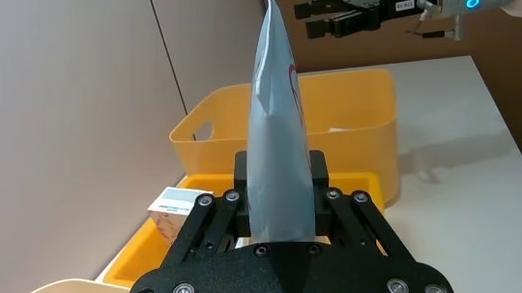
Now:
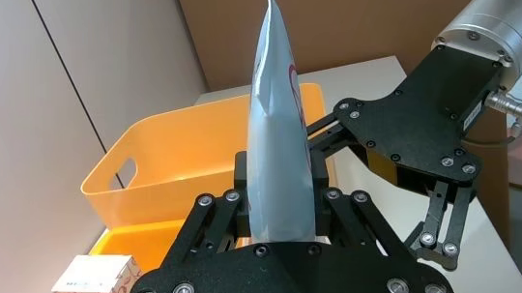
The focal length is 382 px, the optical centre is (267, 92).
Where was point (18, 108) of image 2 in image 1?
[124, 64]
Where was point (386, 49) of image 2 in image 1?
[460, 48]
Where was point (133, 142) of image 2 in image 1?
[212, 107]
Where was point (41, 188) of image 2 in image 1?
[135, 133]
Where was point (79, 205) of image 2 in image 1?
[162, 155]
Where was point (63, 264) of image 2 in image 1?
[146, 201]
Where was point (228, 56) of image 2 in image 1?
[300, 42]
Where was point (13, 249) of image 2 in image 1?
[111, 179]
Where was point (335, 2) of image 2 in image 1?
out of view
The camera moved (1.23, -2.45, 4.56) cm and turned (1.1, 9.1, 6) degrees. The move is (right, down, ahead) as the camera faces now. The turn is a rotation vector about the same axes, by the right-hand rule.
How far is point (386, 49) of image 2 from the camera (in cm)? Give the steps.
Same point in image 1: (460, 48)
Lens distortion: small
With the camera's turn undone = (460, 48) rotated by (-1.1, -9.1, -6) degrees = (384, 42)
Shift in y = 42 - 49 = -7 px, too small to triangulate
Depth by eye ≈ 90.5 cm
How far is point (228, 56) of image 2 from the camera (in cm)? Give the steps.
Same point in image 1: (300, 42)
Lens distortion: small
With the camera's turn undone = (300, 42) rotated by (-1.1, -9.1, -6) degrees = (234, 49)
Shift in y = 49 - 56 = -7 px, too small to triangulate
Depth by eye ≈ 99.4 cm
